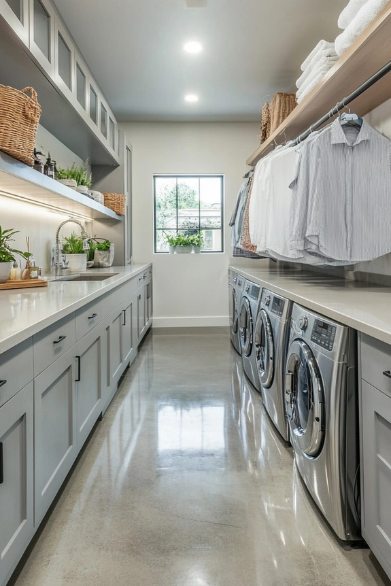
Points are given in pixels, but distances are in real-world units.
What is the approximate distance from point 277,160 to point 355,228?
0.98 m

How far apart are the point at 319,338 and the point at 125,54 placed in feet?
10.0

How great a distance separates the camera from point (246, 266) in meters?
5.90

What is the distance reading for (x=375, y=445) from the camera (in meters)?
1.38

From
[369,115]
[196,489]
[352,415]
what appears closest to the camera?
[352,415]

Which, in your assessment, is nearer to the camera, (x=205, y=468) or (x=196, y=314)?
(x=205, y=468)

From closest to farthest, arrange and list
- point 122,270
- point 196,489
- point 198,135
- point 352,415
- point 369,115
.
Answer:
point 352,415 < point 196,489 < point 369,115 < point 122,270 < point 198,135

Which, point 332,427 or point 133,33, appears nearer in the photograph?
point 332,427

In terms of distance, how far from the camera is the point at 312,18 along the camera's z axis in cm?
303

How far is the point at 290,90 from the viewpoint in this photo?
4458 millimetres

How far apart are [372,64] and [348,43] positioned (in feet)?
0.64

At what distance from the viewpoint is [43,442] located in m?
1.58

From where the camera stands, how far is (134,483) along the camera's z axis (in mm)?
2069

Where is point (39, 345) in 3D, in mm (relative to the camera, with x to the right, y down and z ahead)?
(-550, 183, 1522)

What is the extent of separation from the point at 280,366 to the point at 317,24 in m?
2.57

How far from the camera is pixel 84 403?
87.0 inches

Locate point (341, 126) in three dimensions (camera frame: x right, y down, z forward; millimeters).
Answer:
(804, -915, 2297)

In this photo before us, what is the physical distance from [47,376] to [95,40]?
9.35 ft

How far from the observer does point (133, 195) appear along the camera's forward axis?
227 inches

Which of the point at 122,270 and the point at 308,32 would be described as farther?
the point at 122,270

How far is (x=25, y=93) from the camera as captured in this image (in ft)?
8.18

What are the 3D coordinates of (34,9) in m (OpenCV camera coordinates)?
(-0.85, -1.49, 2.17)

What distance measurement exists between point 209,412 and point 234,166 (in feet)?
12.6
